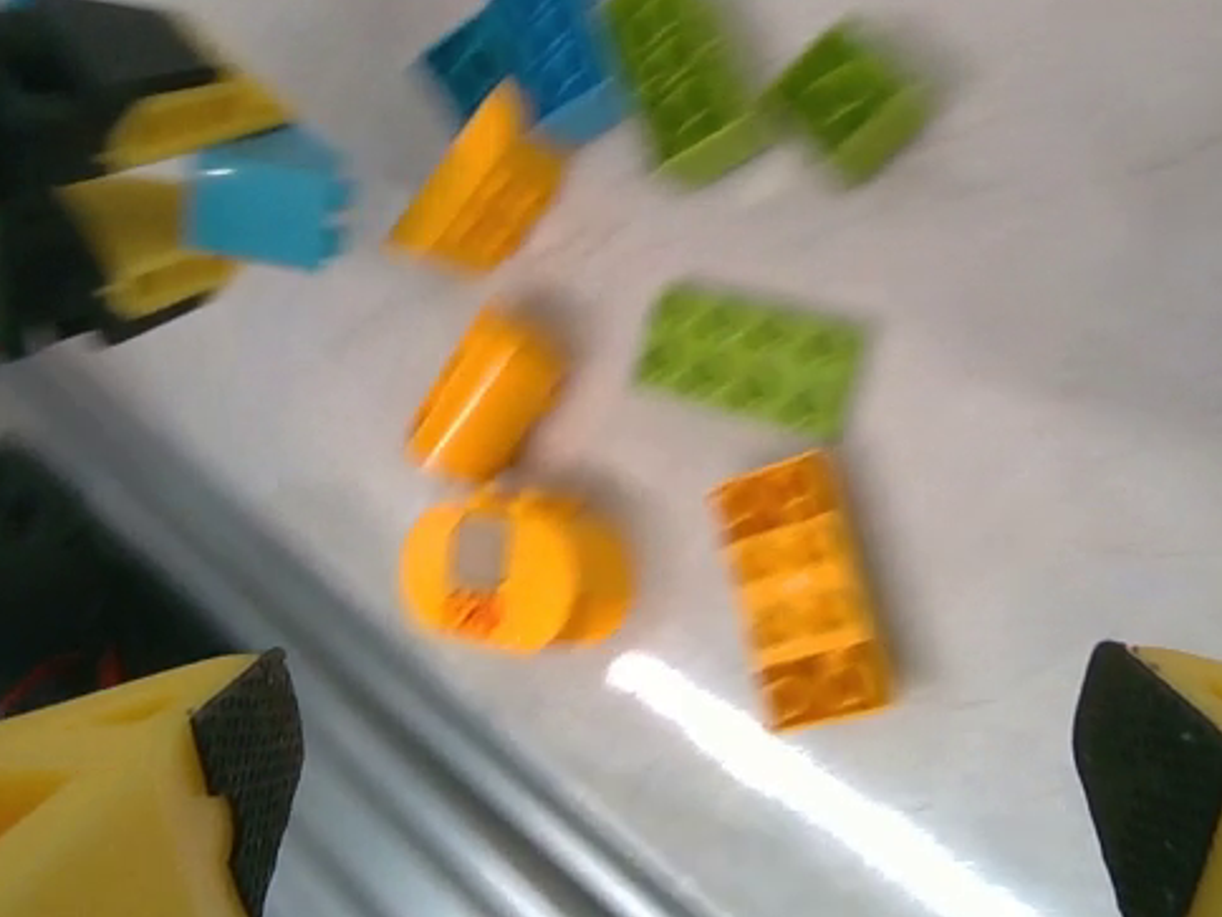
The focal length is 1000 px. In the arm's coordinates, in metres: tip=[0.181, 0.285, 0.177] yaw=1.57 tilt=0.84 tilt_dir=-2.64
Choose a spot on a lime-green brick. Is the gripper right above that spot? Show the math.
Lime-green brick: pixel (735, 352)
Where the gripper would land: (1019, 632)
Error right in the picture ~ -0.067 m
Error up in the picture ~ 0.075 m
Picture right, in the arm's axes = (cos(yaw), sin(yaw)) = (cos(1.57), sin(1.57)) = (0.001, 1.000)
Picture up, in the arm's axes = (-sin(yaw), cos(yaw)) = (-1.000, 0.001)
Move = error right * picture right + error up * picture up = -0.067 * (0.001, 1.000) + 0.075 * (-1.000, 0.001) = (-0.075, -0.067) m
Target = tip + move = (0.181, 0.285) + (-0.075, -0.067) = (0.106, 0.218) m
Distance to move = sqrt((-0.075)**2 + (-0.067)**2) = 0.101 m
Lined up (within 0.02 m)? 0.101 >= 0.02, so no
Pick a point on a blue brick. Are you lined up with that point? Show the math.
Blue brick: pixel (268, 193)
Where the gripper would land: (1019, 632)
Error right in the picture ~ -0.176 m
Error up in the picture ~ 0.119 m
Picture right, in the arm's axes = (cos(yaw), sin(yaw)) = (cos(1.57), sin(1.57)) = (0.001, 1.000)
Picture up, in the arm's axes = (-sin(yaw), cos(yaw)) = (-1.000, 0.001)
Move = error right * picture right + error up * picture up = -0.176 * (0.001, 1.000) + 0.119 * (-1.000, 0.001) = (-0.119, -0.176) m
Target = tip + move = (0.181, 0.285) + (-0.119, -0.176) = (0.062, 0.109) m
Distance to move = sqrt((-0.119)**2 + (-0.176)**2) = 0.212 m
Lined up (within 0.02 m)? 0.212 >= 0.02, so no
